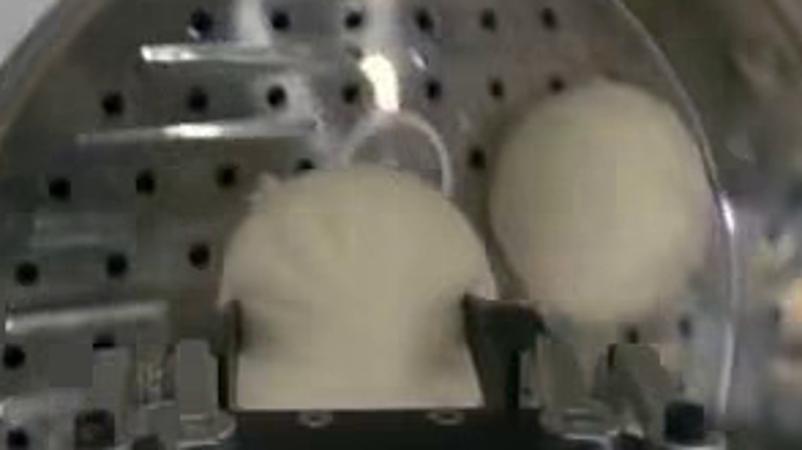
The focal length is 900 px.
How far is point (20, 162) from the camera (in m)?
0.247
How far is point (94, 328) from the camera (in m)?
0.258
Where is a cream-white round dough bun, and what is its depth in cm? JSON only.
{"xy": [598, 192], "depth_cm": 26.6}
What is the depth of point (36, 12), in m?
0.393
